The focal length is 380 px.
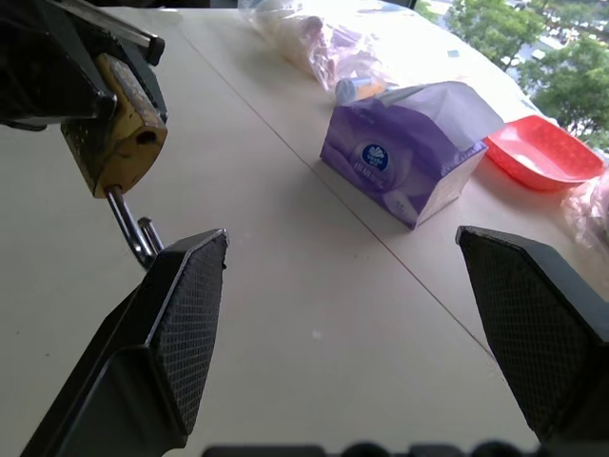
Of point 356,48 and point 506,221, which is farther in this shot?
point 356,48

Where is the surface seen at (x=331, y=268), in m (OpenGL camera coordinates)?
(0.025, -0.031, -0.291)

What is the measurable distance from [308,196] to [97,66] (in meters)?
0.234

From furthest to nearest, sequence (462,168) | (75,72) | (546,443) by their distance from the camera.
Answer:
(462,168), (75,72), (546,443)

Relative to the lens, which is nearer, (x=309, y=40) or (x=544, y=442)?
(x=544, y=442)

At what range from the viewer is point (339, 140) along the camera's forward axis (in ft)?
1.135

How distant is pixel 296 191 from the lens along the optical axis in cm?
34.1

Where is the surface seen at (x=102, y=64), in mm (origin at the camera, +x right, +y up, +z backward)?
(-63, 53, -119)

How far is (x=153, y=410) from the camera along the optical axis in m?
0.062

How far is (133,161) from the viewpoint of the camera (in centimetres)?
12.4

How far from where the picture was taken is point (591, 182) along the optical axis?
427 mm

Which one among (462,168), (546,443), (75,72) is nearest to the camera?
(546,443)

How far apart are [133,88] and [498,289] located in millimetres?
121

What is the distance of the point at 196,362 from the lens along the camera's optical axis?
7.4cm

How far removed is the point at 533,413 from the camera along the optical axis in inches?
2.68

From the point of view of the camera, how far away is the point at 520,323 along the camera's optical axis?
0.073m

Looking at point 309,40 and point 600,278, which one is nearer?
point 600,278

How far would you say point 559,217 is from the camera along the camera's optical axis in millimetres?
419

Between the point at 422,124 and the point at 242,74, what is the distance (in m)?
0.265

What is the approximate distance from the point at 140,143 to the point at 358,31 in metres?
0.475

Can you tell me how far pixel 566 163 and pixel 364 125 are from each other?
0.329 meters

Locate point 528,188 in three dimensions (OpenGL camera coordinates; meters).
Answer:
(0.270, 0.048, -0.439)

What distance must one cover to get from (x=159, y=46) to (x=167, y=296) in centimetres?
14.5
